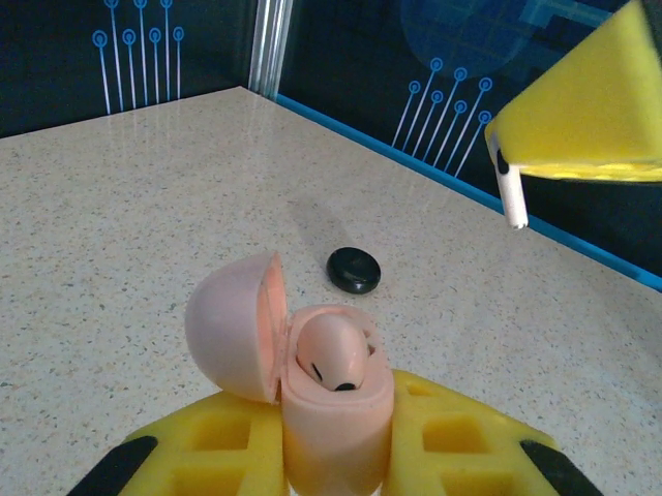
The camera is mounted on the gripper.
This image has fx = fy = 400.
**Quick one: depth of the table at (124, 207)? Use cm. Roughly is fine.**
37

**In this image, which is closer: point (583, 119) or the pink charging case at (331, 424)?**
pink charging case at (331, 424)

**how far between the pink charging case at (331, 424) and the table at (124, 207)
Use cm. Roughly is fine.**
36

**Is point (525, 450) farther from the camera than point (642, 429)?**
no

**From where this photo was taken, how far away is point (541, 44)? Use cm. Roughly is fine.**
48

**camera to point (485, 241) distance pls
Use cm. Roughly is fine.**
48

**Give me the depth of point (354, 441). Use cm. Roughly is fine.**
6

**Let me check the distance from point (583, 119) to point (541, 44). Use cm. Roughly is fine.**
49

